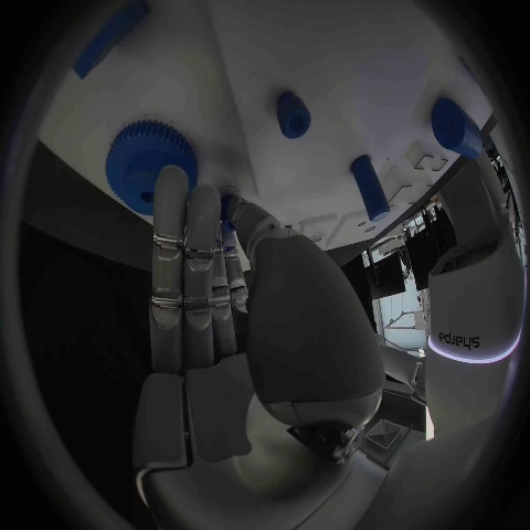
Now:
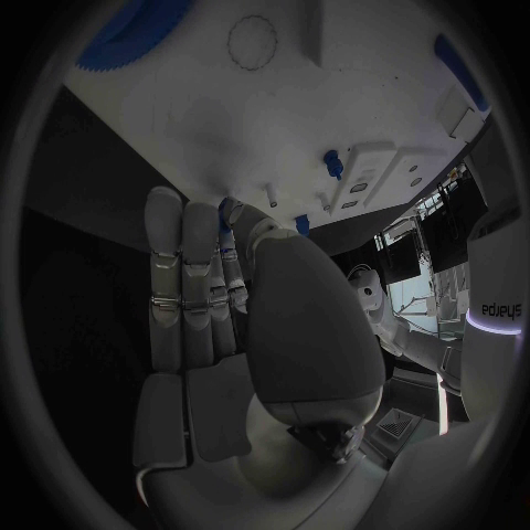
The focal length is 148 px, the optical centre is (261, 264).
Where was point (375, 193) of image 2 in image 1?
[332, 240]
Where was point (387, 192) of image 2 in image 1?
[344, 237]
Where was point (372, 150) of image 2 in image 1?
[317, 222]
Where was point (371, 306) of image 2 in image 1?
hidden
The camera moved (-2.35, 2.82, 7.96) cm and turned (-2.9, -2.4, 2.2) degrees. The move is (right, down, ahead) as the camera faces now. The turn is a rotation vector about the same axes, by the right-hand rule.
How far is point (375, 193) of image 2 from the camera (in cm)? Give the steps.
Match in image 1: (332, 240)
Lens distortion: too large to triangulate
Depth by eye ≈ 16.6 cm
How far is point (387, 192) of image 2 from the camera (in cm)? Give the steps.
Match in image 1: (344, 237)
Lens distortion: too large to triangulate
Depth by eye ≈ 16.9 cm
